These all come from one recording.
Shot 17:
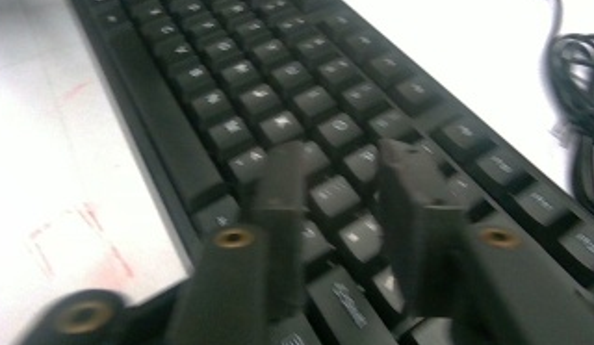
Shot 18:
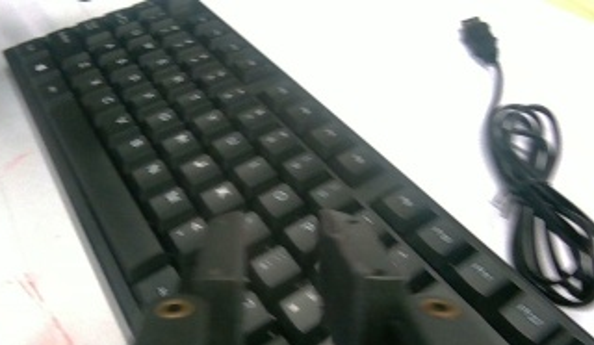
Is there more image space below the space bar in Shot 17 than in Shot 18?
Yes
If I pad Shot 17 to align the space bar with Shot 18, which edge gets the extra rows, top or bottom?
Top
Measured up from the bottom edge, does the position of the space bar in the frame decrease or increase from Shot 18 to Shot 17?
Increase
